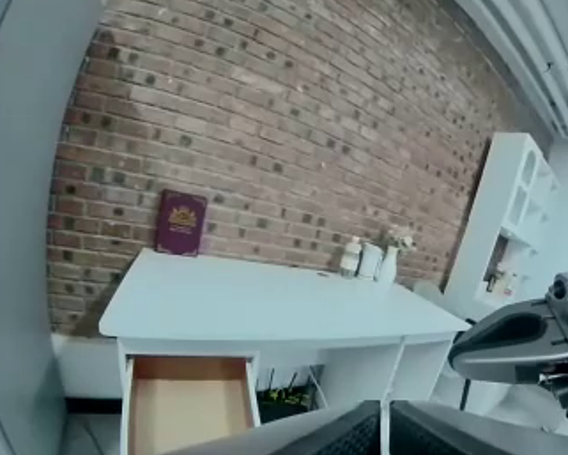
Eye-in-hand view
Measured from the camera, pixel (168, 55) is 93.6 centimetres away.
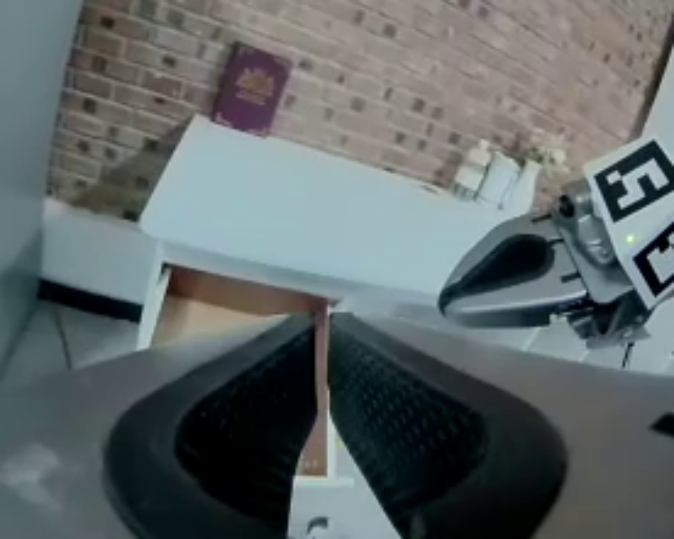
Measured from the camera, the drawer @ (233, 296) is 68.2 centimetres away.
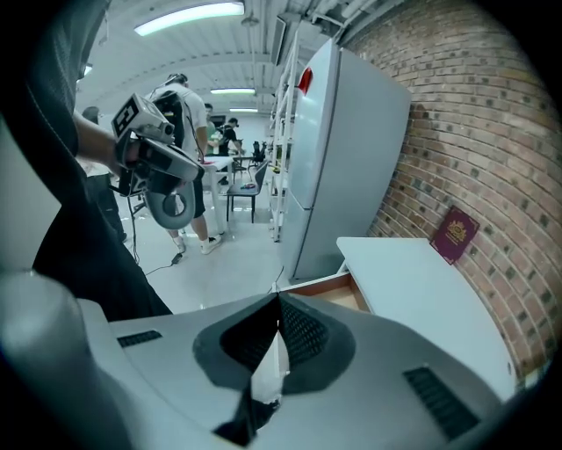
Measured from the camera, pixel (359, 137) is 51.4 centimetres away.
